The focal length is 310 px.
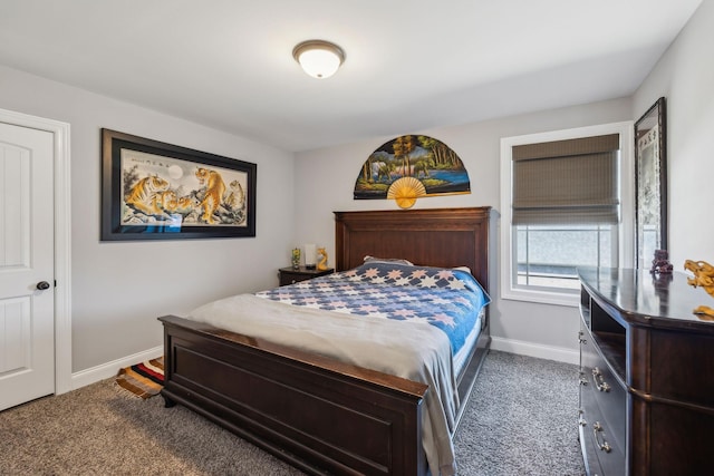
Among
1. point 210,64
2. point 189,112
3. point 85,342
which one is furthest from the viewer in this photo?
point 189,112

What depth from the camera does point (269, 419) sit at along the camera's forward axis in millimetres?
1709

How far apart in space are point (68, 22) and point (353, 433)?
2694 mm

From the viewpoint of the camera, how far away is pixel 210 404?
1.98 m

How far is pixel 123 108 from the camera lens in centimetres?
283

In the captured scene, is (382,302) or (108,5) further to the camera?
(382,302)

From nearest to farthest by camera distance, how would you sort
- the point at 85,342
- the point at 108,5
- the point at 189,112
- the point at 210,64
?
the point at 108,5
the point at 210,64
the point at 85,342
the point at 189,112

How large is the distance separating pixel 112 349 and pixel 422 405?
290cm

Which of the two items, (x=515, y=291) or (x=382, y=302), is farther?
(x=515, y=291)

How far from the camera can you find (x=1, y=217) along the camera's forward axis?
219 centimetres

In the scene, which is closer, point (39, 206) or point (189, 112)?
point (39, 206)

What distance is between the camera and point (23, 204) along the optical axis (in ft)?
7.50

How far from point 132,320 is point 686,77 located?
450cm

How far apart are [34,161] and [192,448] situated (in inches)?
92.5

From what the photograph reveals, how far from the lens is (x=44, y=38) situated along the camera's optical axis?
6.30 ft

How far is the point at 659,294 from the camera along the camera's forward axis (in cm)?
119

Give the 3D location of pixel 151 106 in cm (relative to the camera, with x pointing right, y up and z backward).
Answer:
(-194, 124, -295)

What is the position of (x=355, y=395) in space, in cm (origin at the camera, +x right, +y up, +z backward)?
(-1, -70, -139)

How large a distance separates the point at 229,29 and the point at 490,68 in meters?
1.77

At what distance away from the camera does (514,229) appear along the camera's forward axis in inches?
130

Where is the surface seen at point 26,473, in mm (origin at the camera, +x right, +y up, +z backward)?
(-1733, -1233, -1637)

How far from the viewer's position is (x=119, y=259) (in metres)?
2.84

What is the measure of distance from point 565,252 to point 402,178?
1.90 m
